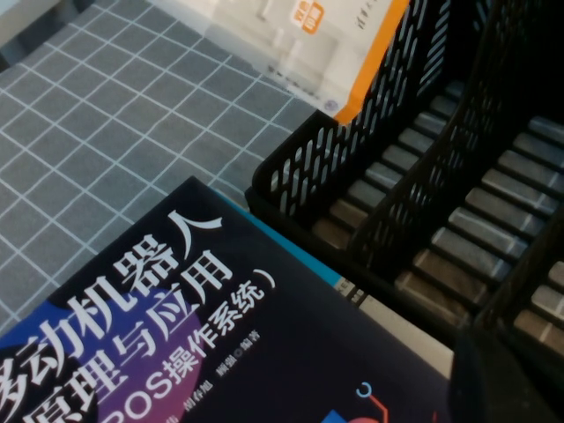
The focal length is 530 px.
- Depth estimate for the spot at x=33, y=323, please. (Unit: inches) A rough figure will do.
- Roughly 11 in from the viewpoint.
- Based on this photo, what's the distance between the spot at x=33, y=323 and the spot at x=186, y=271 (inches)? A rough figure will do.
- Straight line: 3 in.
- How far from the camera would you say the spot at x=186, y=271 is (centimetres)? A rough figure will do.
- It's about 28 cm away.
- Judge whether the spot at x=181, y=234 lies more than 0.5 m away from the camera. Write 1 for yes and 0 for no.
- 0
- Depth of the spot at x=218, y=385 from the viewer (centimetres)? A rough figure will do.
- Roughly 25 cm from the viewpoint.
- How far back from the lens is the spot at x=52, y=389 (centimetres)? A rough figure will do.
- I'd say 26 cm.
